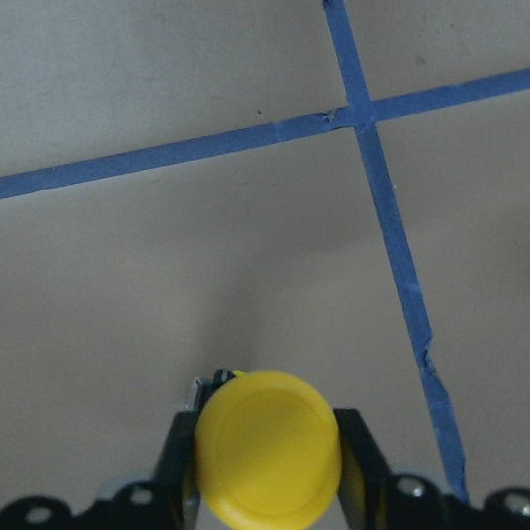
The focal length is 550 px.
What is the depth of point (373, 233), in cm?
24.4
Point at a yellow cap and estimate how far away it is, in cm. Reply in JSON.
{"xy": [266, 430], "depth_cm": 14.4}
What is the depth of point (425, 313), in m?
0.238
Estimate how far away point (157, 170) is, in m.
0.249
